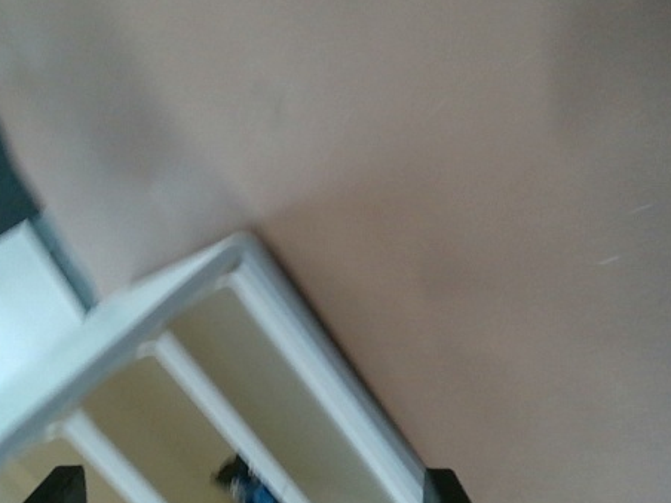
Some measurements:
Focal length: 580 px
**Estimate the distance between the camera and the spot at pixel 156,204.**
18.1in.

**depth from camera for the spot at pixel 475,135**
8.9in.

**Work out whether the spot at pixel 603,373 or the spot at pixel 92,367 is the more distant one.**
The spot at pixel 92,367.

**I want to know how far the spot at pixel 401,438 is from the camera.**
16.6in.

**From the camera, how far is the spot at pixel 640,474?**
10.9in.

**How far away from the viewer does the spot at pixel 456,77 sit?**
8.5in.

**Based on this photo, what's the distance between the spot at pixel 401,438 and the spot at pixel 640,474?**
7.0in.

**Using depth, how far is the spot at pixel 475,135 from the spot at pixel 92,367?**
9.0in.

